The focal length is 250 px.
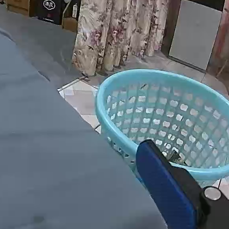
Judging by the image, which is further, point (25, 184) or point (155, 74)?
point (155, 74)

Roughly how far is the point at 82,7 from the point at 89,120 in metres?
0.572

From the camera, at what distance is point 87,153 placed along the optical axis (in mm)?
269

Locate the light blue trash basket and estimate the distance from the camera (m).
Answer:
[173,123], 0.495 m

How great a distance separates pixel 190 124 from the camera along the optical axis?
18.65 inches

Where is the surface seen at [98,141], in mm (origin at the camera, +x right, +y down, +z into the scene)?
(-18, 31, 289)

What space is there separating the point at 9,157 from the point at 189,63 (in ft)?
6.165

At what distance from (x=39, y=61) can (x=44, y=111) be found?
1.276m

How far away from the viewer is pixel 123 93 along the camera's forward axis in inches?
17.28

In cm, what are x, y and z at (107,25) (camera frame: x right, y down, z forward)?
(-2.4, -47.4, 126.0)

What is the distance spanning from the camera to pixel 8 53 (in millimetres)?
406

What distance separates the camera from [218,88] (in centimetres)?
171.0

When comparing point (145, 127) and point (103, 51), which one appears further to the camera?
point (103, 51)

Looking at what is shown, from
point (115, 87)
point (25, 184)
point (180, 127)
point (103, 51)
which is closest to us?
point (25, 184)

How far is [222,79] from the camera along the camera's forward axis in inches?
72.95

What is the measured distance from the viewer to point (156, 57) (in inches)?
76.00

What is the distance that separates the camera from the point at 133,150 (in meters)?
0.269

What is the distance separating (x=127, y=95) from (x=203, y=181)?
229 mm
